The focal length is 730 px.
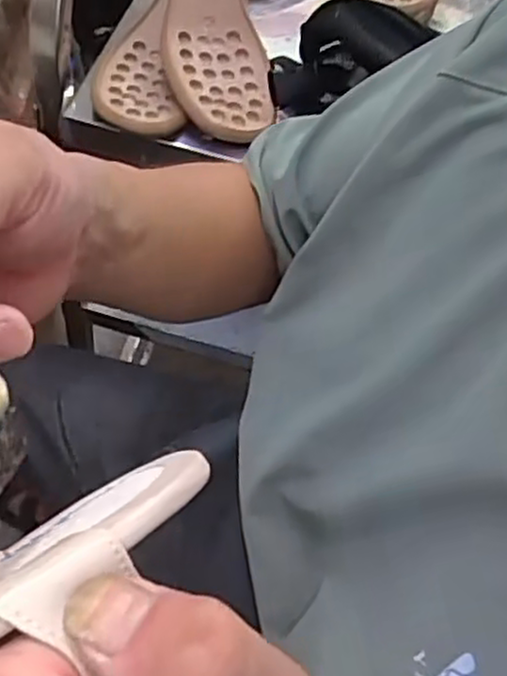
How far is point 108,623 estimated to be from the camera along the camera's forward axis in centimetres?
14.7

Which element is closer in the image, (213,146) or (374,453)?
(374,453)

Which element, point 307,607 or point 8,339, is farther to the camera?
point 307,607

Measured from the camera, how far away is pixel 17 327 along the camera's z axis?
0.638 feet

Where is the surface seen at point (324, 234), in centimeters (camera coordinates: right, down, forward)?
(3.6, -5.4, 38.0)

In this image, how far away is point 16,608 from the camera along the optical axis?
14.4cm

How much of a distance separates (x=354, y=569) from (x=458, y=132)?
193 mm

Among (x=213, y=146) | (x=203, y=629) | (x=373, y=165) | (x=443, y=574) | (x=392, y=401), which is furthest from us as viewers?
(x=213, y=146)

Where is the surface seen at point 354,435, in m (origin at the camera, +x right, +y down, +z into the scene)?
(0.045, 0.043, 0.333)

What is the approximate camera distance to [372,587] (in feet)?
1.03

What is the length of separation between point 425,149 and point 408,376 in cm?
10.1

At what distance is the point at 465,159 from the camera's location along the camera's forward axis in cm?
30.5

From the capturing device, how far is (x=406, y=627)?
0.961ft

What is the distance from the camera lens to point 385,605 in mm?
306

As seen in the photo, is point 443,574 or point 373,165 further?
point 373,165

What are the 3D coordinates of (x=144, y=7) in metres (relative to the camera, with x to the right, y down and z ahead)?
(-0.102, -0.309, 0.667)

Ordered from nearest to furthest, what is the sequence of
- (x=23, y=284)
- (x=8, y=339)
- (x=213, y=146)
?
1. (x=8, y=339)
2. (x=23, y=284)
3. (x=213, y=146)

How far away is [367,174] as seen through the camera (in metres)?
0.35

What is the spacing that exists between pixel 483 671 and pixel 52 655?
173mm

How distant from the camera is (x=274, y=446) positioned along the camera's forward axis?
1.253 ft

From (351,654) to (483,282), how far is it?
166mm

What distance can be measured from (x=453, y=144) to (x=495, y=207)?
41mm

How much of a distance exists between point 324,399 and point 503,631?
133mm
